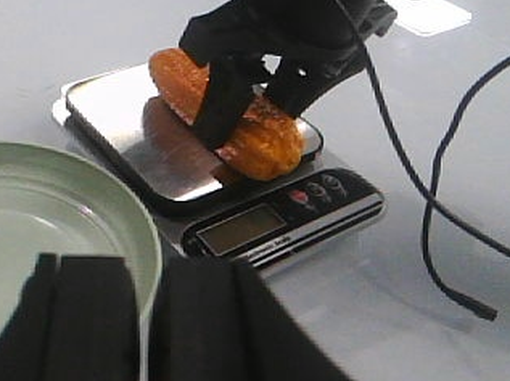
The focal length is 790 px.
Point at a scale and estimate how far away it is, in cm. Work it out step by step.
Pixel: (211, 211)
Edges: (60, 123), (359, 227)
Apparent size = √((359 − 60)² + (227 − 123)²) = 317 px
Actual size ≈ 20.7 cm
Distance = focal length × actual size ÷ apparent size = 790 × 20.7 ÷ 317 = 51.6 cm
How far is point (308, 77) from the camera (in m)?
0.459
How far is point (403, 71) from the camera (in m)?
0.682
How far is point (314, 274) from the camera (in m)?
0.480
